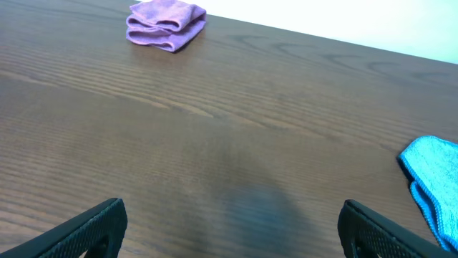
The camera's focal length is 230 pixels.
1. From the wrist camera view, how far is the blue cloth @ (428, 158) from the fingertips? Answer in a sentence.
From the end effector fingertips to the blue cloth @ (428, 158) it is 33.9 cm.
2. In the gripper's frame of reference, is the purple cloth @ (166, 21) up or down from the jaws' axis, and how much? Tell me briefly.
Shift 6.3 cm up.
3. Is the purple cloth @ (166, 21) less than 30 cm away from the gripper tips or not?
No
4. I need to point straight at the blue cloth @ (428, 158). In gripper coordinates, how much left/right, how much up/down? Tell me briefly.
The gripper should go 26.4 cm right and 9.7 cm down.
